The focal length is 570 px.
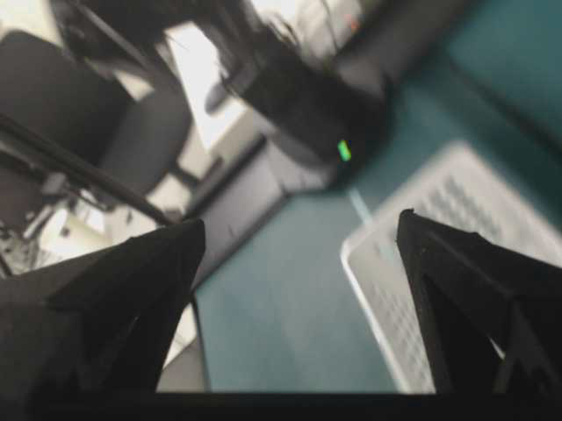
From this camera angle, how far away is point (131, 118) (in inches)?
66.02

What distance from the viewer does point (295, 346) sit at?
0.588 metres

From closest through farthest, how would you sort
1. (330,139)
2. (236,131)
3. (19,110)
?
(330,139) → (236,131) → (19,110)

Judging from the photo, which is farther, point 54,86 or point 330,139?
point 54,86

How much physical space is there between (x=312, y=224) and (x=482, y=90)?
0.227 meters

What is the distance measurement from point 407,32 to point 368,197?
0.210m

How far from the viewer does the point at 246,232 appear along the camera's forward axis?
72.2 centimetres

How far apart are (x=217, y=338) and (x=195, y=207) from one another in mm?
220

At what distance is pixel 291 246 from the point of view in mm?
658

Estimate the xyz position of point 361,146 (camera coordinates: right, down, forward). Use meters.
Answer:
(0.093, -0.080, 0.636)

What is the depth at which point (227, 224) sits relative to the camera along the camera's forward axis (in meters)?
0.756

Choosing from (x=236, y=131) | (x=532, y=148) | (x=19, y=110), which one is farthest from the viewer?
(x=19, y=110)

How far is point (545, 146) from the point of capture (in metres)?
0.483

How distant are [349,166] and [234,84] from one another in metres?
0.164

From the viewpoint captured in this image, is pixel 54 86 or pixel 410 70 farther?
pixel 54 86

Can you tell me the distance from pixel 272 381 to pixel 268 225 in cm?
19.7

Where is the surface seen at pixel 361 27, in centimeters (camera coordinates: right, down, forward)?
(10.4, -23.7, 70.7)

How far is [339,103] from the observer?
0.611 meters

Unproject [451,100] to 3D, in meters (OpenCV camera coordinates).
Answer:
(0.178, -0.121, 0.581)

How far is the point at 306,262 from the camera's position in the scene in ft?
2.062

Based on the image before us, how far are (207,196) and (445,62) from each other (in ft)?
1.211

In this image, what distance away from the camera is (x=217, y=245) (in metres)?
0.752

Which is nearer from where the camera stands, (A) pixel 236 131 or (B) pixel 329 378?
(B) pixel 329 378
